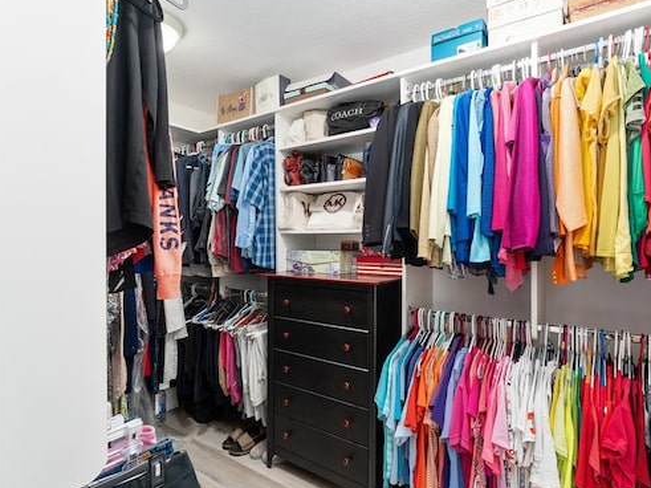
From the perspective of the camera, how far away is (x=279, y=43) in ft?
7.33

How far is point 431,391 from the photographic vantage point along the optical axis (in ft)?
5.08

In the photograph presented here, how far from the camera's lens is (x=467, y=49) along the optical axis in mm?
1617

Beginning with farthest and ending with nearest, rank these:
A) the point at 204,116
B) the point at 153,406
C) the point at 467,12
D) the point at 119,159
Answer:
the point at 204,116 > the point at 153,406 > the point at 467,12 > the point at 119,159

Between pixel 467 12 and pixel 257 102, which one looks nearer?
pixel 467 12

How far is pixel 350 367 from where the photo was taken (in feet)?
5.96

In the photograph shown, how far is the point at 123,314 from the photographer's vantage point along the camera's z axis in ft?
6.22

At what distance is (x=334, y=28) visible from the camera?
2053 mm

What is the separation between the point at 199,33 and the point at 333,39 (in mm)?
787

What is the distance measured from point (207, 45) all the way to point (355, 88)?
1.02 metres

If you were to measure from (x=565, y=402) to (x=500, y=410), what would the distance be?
241mm

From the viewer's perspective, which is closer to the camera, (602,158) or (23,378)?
(23,378)

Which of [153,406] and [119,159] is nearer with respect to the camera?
[119,159]

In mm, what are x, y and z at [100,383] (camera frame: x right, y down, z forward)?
(-291, 182, 491)

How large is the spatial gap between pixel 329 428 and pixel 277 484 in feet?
1.62

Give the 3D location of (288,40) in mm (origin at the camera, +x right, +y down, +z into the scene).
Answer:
(-216, -1248, 2197)

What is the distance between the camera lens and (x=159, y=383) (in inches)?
92.8

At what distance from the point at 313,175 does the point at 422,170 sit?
3.37 feet

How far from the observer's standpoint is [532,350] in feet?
4.84

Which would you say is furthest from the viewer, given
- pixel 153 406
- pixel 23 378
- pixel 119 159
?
pixel 153 406

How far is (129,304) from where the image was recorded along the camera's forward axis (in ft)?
6.36

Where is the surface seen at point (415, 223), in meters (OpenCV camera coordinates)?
(0.40, -0.09, 1.52)

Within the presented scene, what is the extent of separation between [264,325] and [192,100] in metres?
2.07
